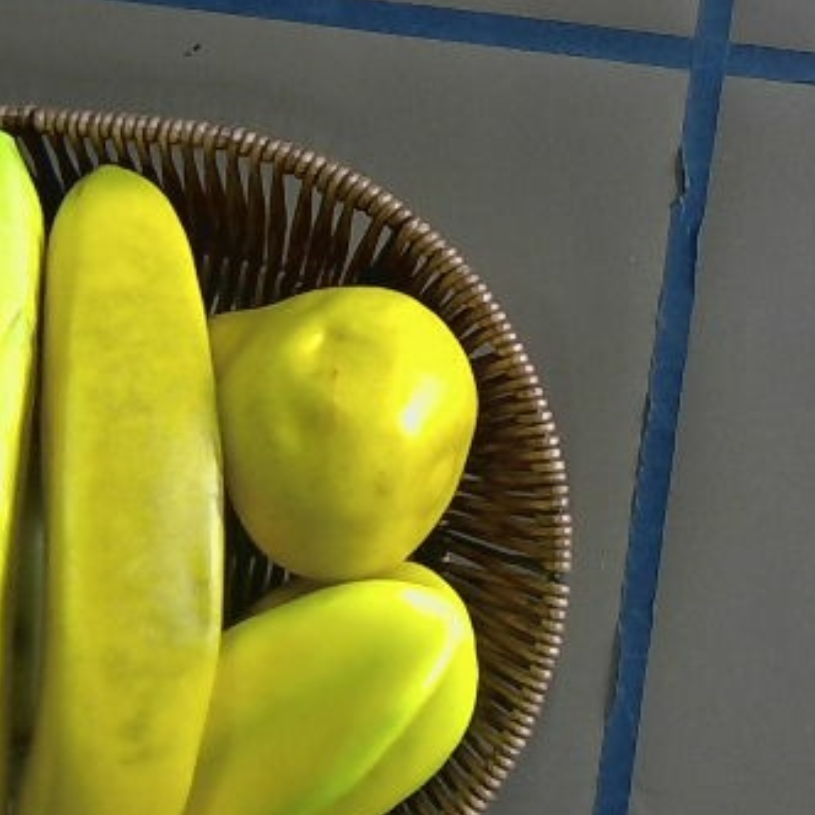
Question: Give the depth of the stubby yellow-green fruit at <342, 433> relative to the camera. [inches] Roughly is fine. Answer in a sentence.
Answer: Along the camera's viewing axis, the stubby yellow-green fruit at <342, 433> is 10 in out.

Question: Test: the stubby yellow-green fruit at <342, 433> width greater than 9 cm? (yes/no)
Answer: no

